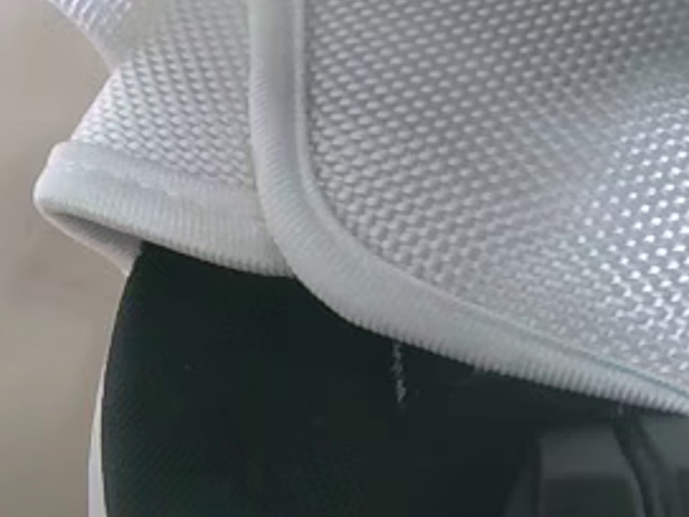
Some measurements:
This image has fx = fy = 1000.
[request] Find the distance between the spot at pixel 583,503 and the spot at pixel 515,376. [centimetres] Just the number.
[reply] 3
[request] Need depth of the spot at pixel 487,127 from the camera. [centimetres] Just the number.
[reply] 10
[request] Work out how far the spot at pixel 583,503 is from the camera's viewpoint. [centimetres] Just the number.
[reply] 7
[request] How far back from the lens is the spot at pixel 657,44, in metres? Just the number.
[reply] 0.10
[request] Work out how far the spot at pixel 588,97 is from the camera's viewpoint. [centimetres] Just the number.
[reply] 10
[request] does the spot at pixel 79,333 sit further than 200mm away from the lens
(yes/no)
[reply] No.
